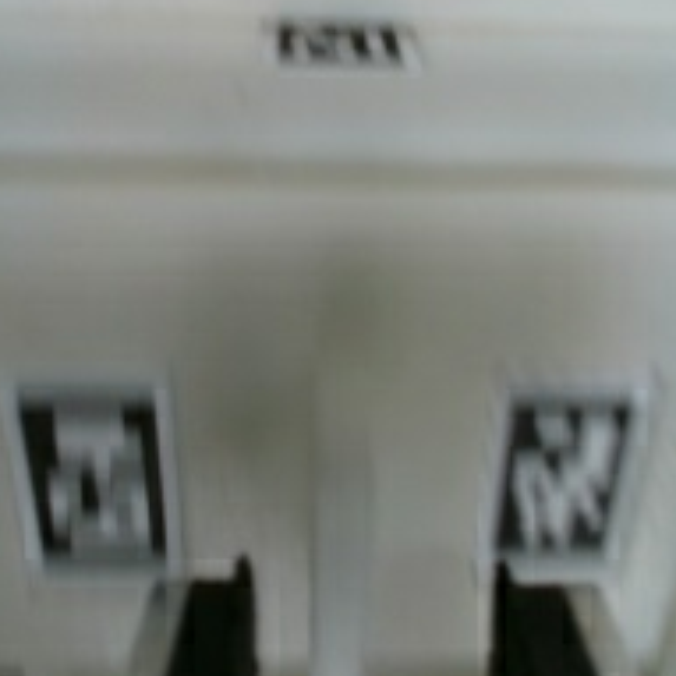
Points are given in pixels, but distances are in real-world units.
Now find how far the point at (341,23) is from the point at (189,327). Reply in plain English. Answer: Going straight from the point at (189,327) to the point at (341,23) covers 4 cm.
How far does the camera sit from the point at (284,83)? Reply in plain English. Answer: The point at (284,83) sits 8 cm from the camera.
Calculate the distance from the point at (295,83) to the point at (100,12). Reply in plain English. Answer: A string stretched from the point at (295,83) to the point at (100,12) would measure 4 cm.
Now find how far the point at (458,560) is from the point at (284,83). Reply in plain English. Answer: Measured point to point, the point at (284,83) and the point at (458,560) are 5 cm apart.
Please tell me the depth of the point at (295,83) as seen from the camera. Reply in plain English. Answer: The point at (295,83) has a depth from the camera of 8 cm.
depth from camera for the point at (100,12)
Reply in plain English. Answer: The point at (100,12) is at a depth of 9 cm.
